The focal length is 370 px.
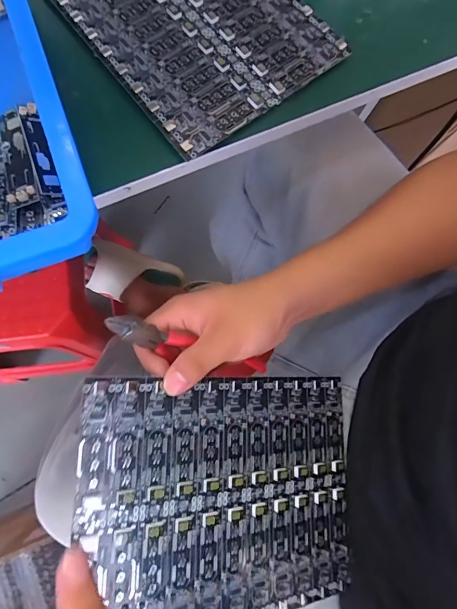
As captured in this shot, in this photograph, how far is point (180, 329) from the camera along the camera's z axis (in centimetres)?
31.0

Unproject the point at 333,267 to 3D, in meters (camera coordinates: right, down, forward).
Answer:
(0.091, -0.034, 0.339)

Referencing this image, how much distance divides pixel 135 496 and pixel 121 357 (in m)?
0.454

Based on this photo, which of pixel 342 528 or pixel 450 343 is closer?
pixel 450 343

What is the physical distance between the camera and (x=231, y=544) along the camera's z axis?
0.313 m

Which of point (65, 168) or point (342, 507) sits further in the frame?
point (342, 507)

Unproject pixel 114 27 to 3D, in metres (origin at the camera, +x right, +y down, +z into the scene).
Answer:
(-0.103, -0.252, 0.316)

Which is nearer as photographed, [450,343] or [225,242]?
[450,343]

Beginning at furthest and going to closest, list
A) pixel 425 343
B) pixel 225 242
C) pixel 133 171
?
pixel 225 242, pixel 133 171, pixel 425 343

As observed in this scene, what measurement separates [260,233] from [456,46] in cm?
28.9

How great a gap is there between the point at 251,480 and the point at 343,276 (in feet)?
0.632

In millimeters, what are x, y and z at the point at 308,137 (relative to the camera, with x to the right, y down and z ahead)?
(83, -180, 401)

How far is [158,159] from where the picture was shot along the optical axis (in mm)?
369

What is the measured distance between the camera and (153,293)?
2.634 feet

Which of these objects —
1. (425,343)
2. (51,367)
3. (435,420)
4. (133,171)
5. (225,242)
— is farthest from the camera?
(51,367)

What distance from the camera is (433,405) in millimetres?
301

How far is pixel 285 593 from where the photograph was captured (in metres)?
0.335

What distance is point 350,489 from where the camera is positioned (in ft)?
1.213

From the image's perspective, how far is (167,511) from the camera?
0.286 metres

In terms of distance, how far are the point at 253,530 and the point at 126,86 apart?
0.395 meters

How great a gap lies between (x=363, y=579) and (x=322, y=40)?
486 mm

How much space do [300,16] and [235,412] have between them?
36.4cm

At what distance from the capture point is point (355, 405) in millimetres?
387
